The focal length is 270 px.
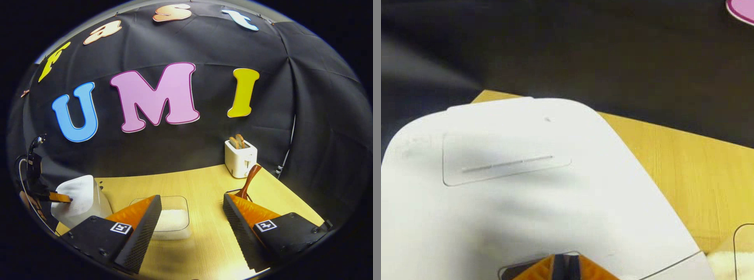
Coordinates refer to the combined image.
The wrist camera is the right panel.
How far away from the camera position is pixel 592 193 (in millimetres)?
200

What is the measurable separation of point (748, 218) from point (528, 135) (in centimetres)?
45.9

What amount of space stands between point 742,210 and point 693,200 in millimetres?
117

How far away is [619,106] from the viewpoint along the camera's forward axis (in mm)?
545

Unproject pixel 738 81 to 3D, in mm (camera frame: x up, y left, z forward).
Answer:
(127, -317, 413)

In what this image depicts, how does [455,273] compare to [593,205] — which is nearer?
[455,273]

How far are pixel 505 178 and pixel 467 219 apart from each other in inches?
1.99

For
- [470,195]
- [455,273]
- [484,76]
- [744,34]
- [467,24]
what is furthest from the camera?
[484,76]

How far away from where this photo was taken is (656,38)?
0.387 meters

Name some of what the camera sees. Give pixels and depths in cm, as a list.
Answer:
- white rice cooker (502, 193): 19.4 cm
- wooden table (701, 176): 49.4 cm

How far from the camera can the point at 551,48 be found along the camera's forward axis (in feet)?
1.469

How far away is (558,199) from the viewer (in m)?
0.193

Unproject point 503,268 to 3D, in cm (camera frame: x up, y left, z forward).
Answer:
(-8.9, 4.0, 14.3)

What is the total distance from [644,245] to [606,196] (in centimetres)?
5.2

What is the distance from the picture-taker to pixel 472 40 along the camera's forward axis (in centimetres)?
45.0

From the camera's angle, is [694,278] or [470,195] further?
[470,195]

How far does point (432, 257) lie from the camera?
0.140 metres

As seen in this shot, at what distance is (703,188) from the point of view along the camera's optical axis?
0.468 m
